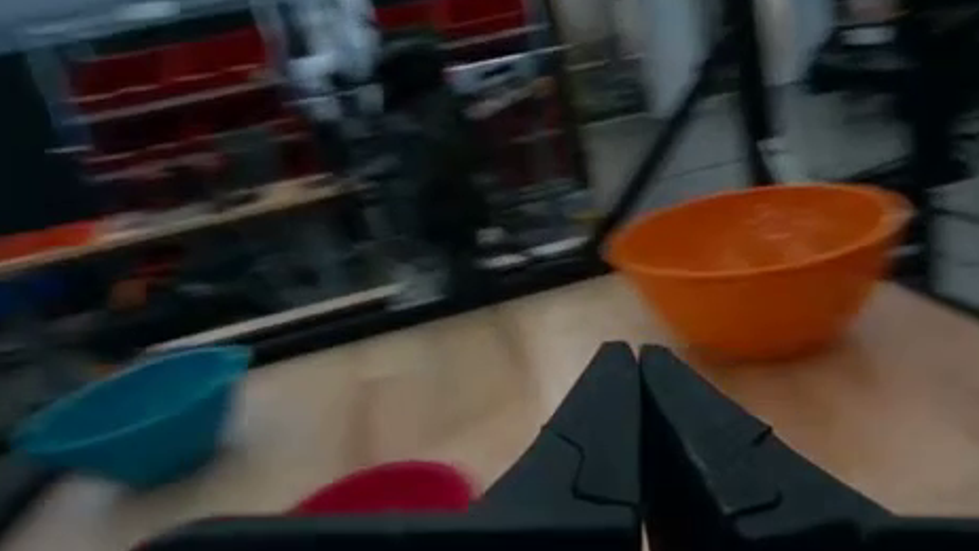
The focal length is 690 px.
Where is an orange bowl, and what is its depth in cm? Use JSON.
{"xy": [787, 240], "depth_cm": 60.0}
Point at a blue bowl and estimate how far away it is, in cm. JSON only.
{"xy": [132, 431], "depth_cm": 48.9}
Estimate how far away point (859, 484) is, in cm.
37.6
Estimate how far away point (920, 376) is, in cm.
46.6
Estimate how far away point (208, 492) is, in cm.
50.8
